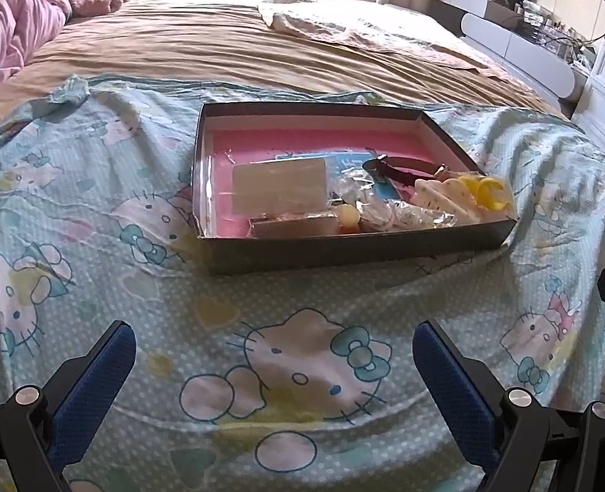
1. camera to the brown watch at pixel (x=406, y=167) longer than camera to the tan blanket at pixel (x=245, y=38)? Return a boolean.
false
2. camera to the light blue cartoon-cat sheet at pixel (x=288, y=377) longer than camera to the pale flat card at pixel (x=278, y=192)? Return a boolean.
false
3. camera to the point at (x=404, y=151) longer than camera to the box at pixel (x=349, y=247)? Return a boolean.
true
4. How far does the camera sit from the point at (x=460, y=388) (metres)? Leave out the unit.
0.081
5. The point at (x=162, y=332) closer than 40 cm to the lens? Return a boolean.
true
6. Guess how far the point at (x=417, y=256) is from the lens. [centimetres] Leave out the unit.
29.1
